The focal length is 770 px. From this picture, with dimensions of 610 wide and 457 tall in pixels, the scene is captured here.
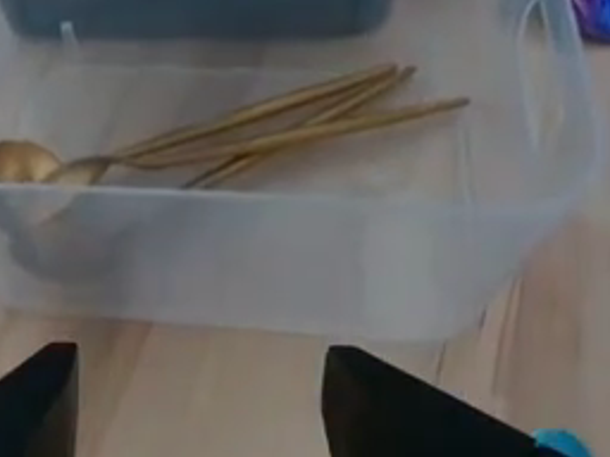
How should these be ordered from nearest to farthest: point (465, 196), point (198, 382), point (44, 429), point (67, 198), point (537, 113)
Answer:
point (44, 429), point (67, 198), point (198, 382), point (465, 196), point (537, 113)

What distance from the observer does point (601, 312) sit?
0.892 ft

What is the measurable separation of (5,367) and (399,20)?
8.69 inches

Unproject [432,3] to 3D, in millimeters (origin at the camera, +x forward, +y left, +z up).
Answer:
(357, -53, 98)

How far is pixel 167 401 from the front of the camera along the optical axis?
0.24 m

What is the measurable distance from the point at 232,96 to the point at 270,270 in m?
0.12

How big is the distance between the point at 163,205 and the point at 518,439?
5.38 inches

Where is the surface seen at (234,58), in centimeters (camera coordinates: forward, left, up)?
(33.3, 3.1, 7.3)

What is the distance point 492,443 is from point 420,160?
0.762ft

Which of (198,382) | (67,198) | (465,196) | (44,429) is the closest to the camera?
(44,429)

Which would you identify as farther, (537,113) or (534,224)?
(537,113)

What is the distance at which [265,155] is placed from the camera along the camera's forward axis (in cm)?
30.1

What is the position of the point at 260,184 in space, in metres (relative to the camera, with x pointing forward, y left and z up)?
(0.296, 0.018, 0.017)

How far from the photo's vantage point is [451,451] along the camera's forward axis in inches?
3.03

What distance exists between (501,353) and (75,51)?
0.21 m

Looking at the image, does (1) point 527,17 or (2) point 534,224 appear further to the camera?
(1) point 527,17

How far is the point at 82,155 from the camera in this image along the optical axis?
29.9 centimetres

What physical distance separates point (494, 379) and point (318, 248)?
0.257 feet

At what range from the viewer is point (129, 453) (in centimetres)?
23.1

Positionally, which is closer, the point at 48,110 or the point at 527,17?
the point at 48,110

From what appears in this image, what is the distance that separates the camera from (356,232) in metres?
0.21

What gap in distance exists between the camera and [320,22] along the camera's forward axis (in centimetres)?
33.5

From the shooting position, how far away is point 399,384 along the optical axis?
0.306 feet
